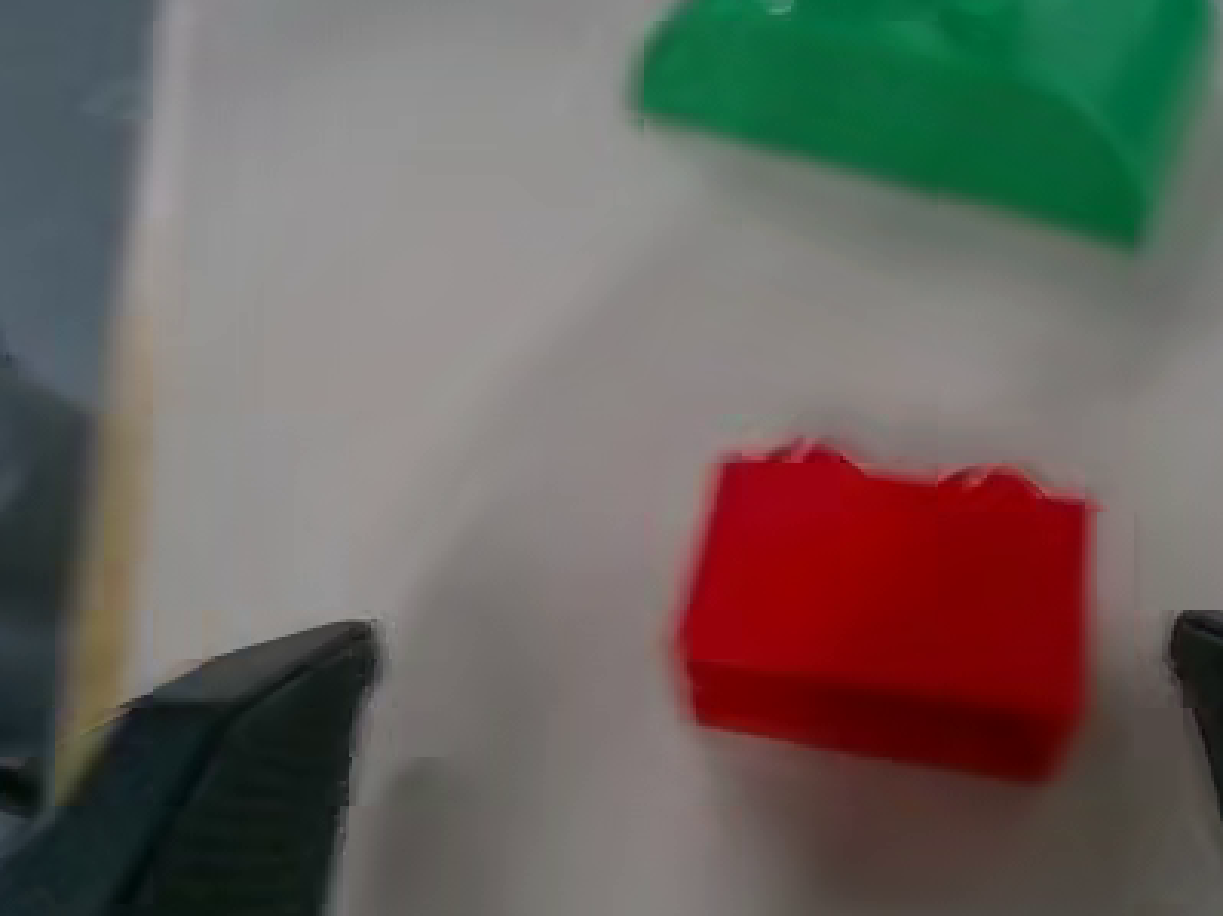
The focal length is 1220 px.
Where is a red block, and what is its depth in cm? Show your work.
Position in the image: (887, 605)
Opposite edges: (690, 570), (1089, 638)
Apparent size = √((1089 − 690)² + (638 − 570)²) = 405 px
Actual size ≈ 3.1 cm
Distance from the camera = focal length × actual size / apparent size = 1220 × 3.1 / 405 = 9.3 cm
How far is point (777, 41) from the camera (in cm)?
12.5
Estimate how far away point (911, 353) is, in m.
0.12
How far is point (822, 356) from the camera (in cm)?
12.2
